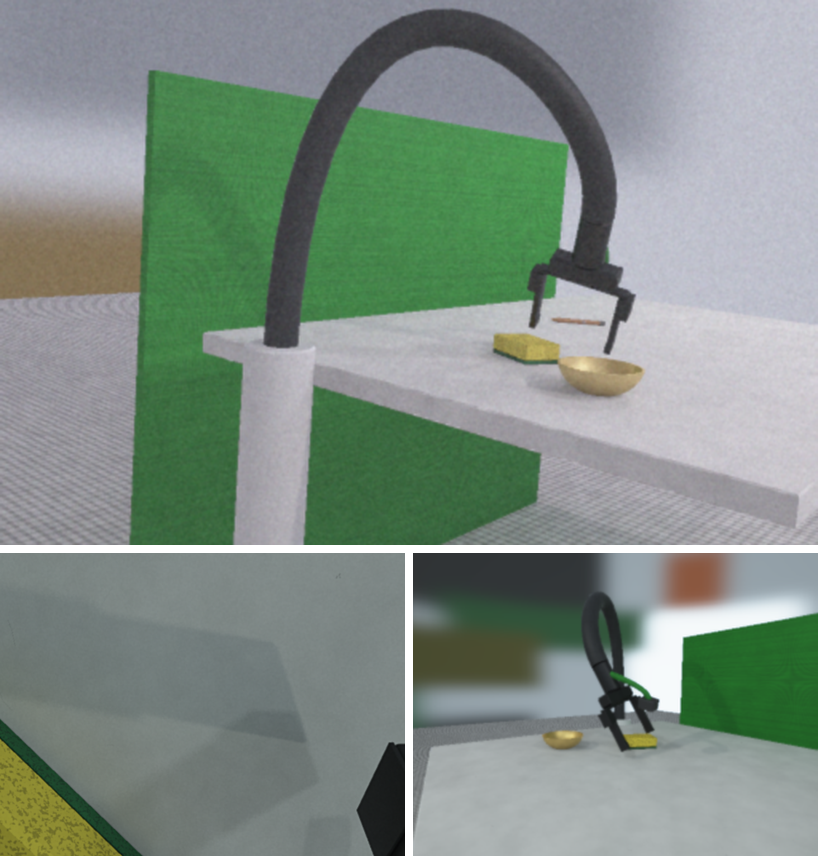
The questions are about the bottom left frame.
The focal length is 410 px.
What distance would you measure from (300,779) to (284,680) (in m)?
0.029

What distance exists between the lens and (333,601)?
0.105 meters

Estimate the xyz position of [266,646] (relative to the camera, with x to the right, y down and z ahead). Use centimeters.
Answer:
(1.7, -1.6, 11.0)

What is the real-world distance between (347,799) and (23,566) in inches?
4.44

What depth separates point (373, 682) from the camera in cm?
10.8

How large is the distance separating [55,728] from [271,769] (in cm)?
6.6

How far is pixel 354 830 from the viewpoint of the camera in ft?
0.387

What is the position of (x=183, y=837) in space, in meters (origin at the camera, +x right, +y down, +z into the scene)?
(-0.006, 0.041, 0.127)

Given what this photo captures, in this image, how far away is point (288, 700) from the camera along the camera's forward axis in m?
0.112

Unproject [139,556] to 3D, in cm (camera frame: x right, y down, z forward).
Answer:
(-1.7, -4.0, 11.0)

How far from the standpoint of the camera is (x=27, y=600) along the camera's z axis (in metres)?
0.118

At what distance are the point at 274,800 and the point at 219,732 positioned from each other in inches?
1.01

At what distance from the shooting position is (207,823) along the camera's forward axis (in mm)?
125

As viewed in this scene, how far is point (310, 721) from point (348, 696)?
12mm

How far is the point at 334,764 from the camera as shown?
4.51 inches

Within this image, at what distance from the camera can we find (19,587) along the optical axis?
11.7cm

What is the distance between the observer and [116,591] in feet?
0.371
